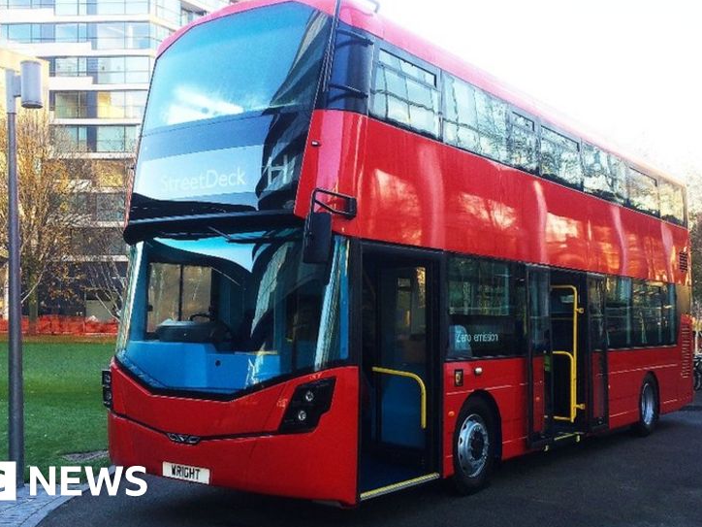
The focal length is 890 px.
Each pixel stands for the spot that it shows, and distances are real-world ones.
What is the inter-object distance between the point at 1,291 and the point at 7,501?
1757 cm

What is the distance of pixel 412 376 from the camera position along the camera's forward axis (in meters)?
8.04

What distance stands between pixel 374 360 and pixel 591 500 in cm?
258

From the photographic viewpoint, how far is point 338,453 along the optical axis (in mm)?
6894

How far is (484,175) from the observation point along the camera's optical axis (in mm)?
9360

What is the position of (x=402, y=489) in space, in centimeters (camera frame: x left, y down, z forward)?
(-49, 212, 836)

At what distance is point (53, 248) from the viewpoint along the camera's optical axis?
97.5ft

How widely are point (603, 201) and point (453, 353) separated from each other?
4922mm

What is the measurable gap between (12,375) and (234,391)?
3489 mm

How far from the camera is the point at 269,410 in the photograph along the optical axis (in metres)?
6.81

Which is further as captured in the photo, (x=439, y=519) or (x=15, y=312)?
(x=15, y=312)

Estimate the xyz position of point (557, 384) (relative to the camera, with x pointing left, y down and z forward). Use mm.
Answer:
(-2610, 1535, 11288)

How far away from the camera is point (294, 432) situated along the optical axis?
6.77m

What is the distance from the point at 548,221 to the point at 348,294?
4406 millimetres

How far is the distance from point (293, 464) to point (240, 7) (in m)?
4.07

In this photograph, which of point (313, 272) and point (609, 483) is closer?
point (313, 272)

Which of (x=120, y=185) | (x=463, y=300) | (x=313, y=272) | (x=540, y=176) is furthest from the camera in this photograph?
(x=120, y=185)

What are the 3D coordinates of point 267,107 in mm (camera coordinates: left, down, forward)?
(691, -1287, 7353)

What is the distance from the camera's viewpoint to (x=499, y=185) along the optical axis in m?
9.65

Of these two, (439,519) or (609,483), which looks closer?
(439,519)

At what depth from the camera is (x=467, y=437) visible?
8849 mm

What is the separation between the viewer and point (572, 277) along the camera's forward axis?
11371 mm

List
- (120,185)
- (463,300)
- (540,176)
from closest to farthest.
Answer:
(463,300) < (540,176) < (120,185)
